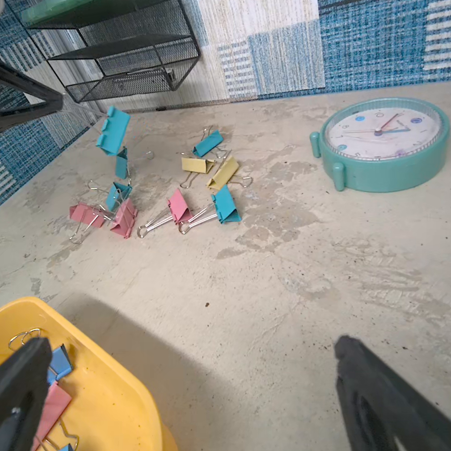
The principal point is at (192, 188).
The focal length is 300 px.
(1) Provide the 3D position vector of the round teal clock in the camera's frame, axes x right, y down, z forward, in centimetres.
Solution: 20.8, -4.2, 33.2
